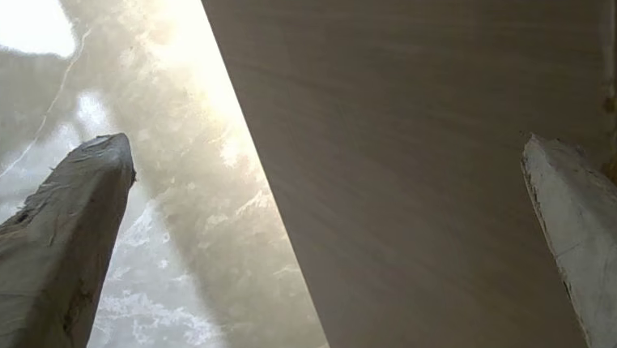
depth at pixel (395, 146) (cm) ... 21.3
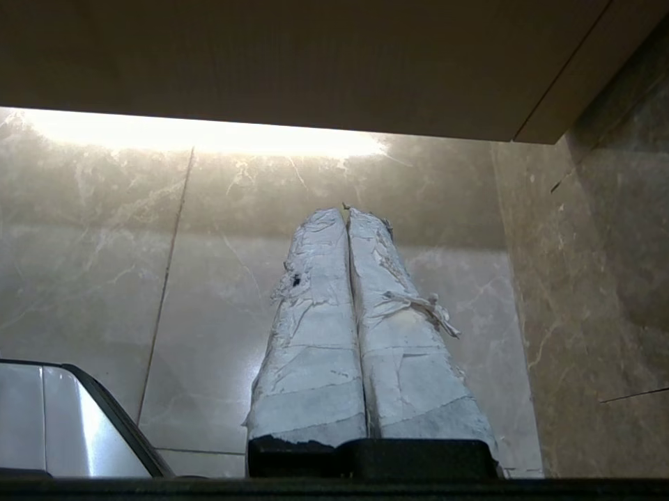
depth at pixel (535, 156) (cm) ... 70.7
